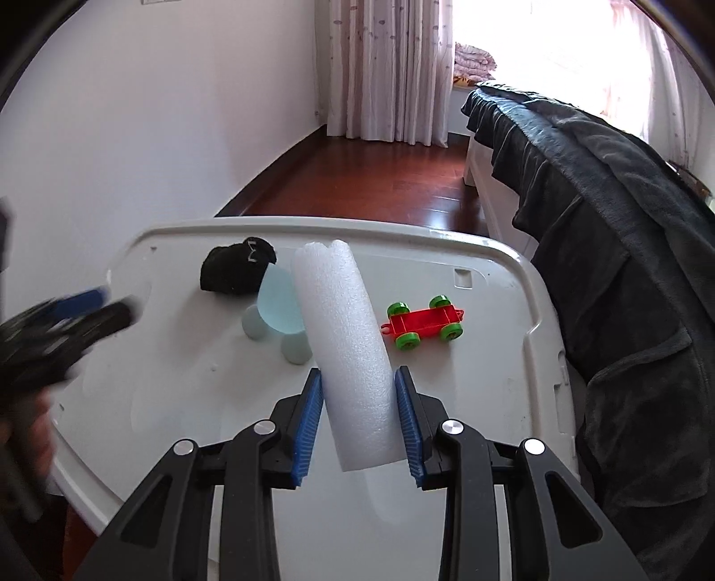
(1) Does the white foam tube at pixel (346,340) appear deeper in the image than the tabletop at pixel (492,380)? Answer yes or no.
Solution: No.
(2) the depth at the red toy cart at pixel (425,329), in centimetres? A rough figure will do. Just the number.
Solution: 23
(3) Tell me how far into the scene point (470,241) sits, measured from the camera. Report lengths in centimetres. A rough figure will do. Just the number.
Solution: 31
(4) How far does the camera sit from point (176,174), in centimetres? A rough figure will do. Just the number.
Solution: 64
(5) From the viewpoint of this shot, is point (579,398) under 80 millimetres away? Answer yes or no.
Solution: No.
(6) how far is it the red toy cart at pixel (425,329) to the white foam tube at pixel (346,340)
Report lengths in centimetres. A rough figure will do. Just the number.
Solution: 12
